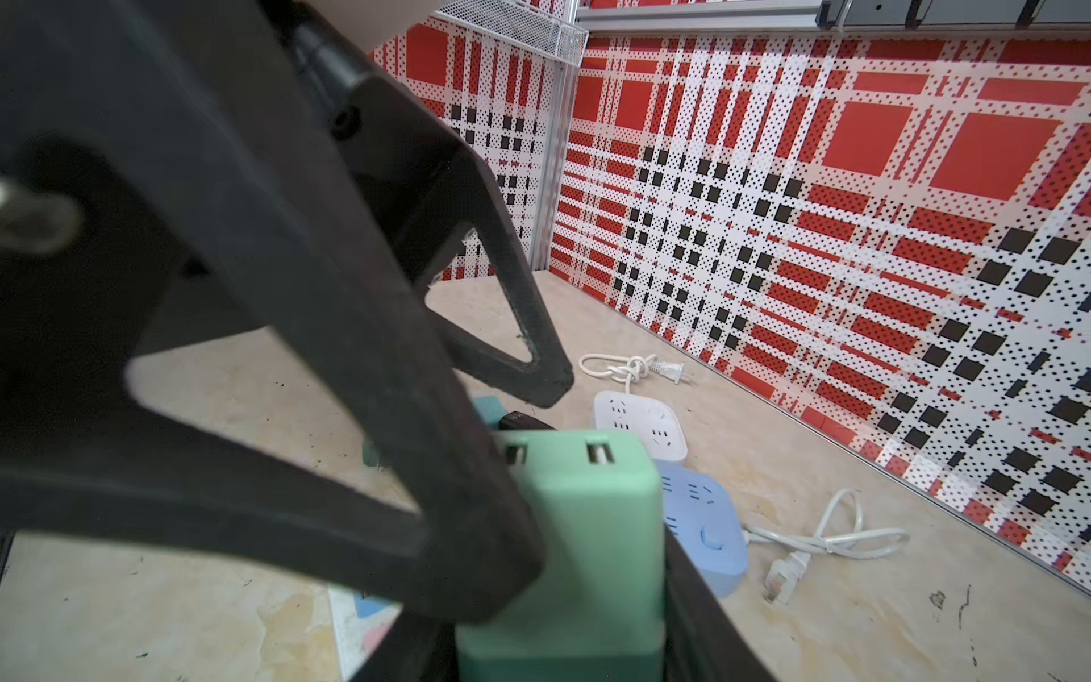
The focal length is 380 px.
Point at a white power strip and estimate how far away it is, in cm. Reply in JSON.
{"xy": [623, 410], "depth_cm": 43.2}
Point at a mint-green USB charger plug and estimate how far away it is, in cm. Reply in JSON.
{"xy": [581, 628], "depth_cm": 7.0}
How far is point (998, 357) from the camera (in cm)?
42.7
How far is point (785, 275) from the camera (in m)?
0.57
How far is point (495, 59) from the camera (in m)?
0.68
